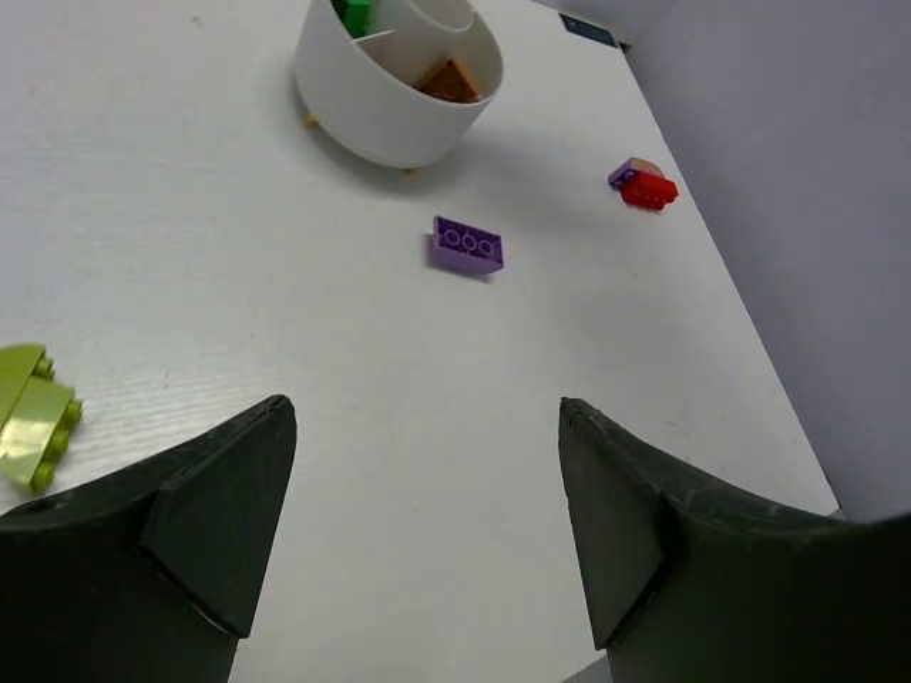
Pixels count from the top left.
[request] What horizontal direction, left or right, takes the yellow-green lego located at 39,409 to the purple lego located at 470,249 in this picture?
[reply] Right
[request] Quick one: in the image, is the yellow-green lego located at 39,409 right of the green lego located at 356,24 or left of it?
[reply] Left
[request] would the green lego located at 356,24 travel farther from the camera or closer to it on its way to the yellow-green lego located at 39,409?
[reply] Closer
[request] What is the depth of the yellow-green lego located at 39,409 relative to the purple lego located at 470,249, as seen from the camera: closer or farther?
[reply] Closer
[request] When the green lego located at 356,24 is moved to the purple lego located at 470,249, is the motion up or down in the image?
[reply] Down
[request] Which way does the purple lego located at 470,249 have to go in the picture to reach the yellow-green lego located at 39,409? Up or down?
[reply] Down
